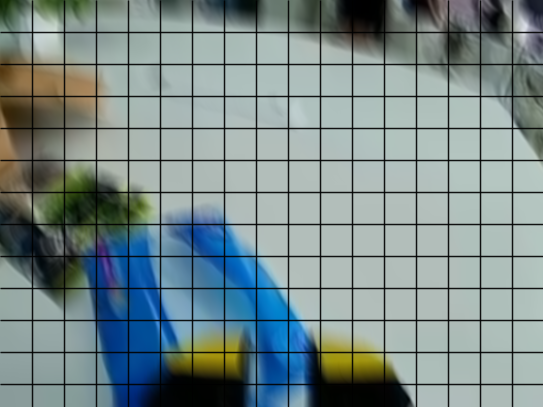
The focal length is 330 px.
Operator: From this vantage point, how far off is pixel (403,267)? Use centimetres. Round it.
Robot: 26
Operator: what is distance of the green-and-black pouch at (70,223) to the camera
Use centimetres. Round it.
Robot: 24
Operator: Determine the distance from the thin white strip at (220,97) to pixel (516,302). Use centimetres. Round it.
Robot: 45
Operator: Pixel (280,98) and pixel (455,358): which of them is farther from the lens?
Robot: pixel (280,98)
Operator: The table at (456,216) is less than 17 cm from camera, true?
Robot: no
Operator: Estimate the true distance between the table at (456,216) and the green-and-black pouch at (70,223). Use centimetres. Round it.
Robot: 37
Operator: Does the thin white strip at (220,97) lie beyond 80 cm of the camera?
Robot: no
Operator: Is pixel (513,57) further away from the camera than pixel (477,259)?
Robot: yes
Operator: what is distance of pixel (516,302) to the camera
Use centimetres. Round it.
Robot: 23
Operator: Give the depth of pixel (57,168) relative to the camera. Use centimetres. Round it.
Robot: 29
